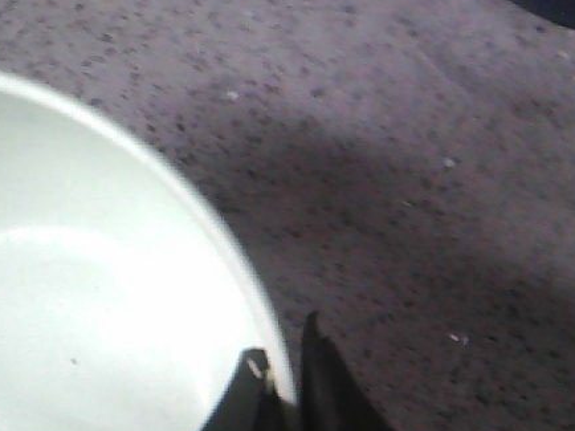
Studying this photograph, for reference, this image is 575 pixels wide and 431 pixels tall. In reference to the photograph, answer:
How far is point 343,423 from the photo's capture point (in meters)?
0.086

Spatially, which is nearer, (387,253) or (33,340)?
(33,340)

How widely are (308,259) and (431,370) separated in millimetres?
57

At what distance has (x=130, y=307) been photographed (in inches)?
5.71

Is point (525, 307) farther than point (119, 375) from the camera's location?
Yes

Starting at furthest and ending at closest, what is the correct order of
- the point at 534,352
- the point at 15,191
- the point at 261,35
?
the point at 261,35, the point at 534,352, the point at 15,191

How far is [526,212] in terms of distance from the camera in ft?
0.743

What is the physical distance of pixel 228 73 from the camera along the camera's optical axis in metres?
0.243

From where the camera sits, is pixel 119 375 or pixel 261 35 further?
pixel 261 35

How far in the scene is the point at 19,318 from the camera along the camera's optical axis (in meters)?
0.148

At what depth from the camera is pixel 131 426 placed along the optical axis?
146 mm

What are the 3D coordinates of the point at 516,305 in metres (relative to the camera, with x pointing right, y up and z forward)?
(0.078, -0.031, 0.224)

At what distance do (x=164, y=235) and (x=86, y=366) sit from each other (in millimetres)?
38

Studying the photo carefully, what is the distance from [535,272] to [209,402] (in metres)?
0.132

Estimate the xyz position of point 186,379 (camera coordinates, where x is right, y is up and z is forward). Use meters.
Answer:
(-0.022, -0.036, 0.143)

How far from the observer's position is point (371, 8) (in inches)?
9.44

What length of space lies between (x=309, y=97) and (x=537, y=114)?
0.080 metres

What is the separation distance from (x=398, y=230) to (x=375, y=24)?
0.075 metres

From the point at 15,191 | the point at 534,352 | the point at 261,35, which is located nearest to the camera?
the point at 15,191

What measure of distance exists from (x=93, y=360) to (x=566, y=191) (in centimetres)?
16.5

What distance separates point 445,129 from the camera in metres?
0.232

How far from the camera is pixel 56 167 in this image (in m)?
0.131

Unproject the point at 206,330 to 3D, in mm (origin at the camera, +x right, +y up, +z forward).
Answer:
(-17, -24, 138)
